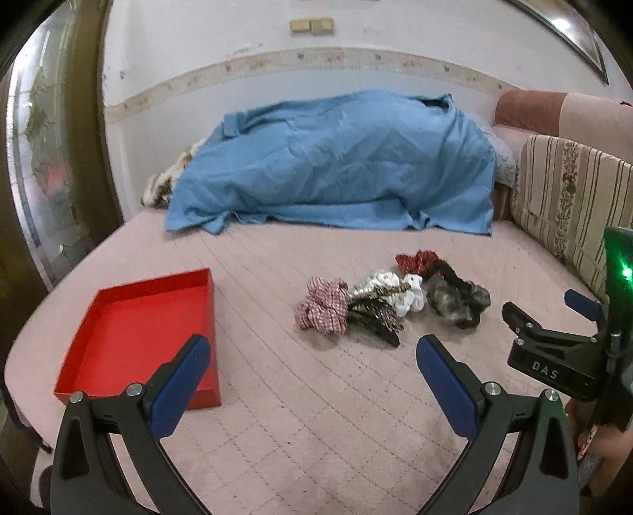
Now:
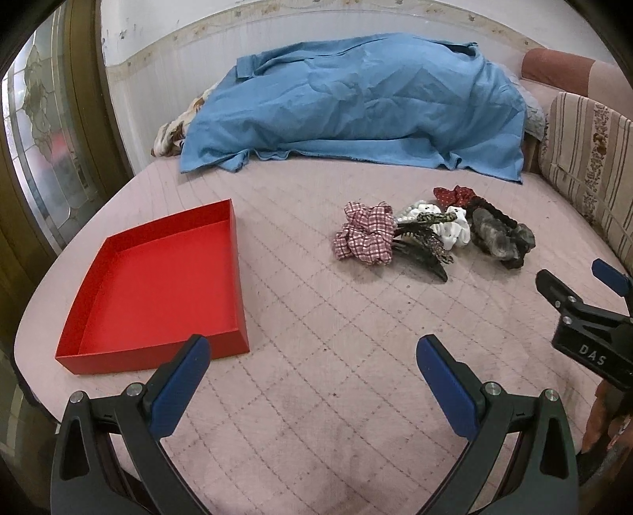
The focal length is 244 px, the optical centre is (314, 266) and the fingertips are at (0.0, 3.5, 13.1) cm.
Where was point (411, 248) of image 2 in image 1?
[366, 317]
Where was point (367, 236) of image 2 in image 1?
[323, 310]
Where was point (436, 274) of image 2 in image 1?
[387, 341]
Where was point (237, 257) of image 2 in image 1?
[213, 322]
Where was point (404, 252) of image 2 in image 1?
[360, 321]
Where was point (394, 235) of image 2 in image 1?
[349, 308]
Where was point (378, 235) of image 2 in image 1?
[332, 310]
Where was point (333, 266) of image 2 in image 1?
[295, 335]
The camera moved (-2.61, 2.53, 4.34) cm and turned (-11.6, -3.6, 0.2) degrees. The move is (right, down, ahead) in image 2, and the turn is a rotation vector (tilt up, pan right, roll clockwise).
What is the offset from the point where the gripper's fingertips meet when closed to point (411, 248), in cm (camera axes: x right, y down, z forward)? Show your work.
Same point in image 1: (366, 317)
Lens distortion: too large to triangulate
Estimated depth ≈ 25.0 cm
Right of the camera ≈ 10.5 cm
Down from the camera ≈ -1.9 cm
Offset = (right, down, depth) − fingertips = (10.5, -1.9, 25.0) − (0.0, 3.5, 13.1) = (10.5, -5.4, 11.9) cm
If I closed now, would that point be between the fingertips? no
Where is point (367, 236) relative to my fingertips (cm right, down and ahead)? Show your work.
Same point in image 1: (323, 310)
Lens distortion: small
With the camera's turn undone = (323, 310) rotated by (11.6, 3.6, -0.2) degrees = (338, 260)
Parallax in x = 338 − 367 = -29 px
Pixels from centre = 338 − 314 = 24 px
Depth = (focal length × move right − pixels from centre × move ahead) ÷ parallax = (244 × (-2.61) − 24 × 4.34) ÷ (-29) = (-636.84 − 104.16) ÷ (-29) = -741 ÷ (-29) = 25.6 cm
Right of the camera = (x − centre x) × depth ÷ focal length = (367 − 314) × 25.6 ÷ 244 = 5.6 cm
Down from the camera = (y − centre y) × depth ÷ focal length = (236 − 266) × 25.6 ÷ 244 = -3.1 cm
Offset = (right, down, depth) − fingertips = (5.6, -3.1, 25.6) − (0.0, 3.5, 13.1) = (5.6, -6.6, 12.5) cm
If I closed now, would that point be between the fingertips? no
